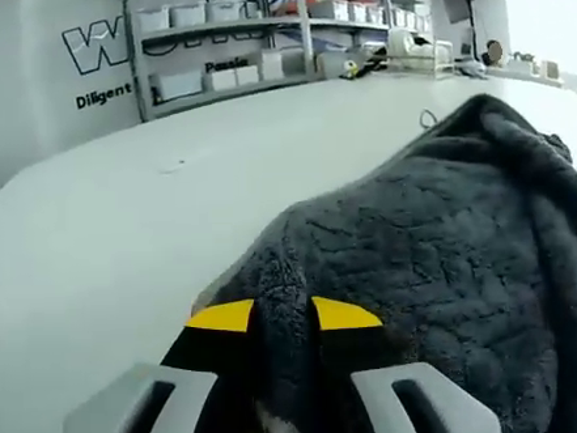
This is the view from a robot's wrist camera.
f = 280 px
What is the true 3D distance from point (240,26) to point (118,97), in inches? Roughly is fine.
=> About 51 inches
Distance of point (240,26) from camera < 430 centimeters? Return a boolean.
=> True
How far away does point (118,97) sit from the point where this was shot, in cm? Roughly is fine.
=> About 196 centimeters
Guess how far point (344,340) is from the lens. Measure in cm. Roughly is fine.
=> About 8 centimeters
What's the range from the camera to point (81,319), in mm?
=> About 132 millimeters
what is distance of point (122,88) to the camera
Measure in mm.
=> About 1944 millimeters
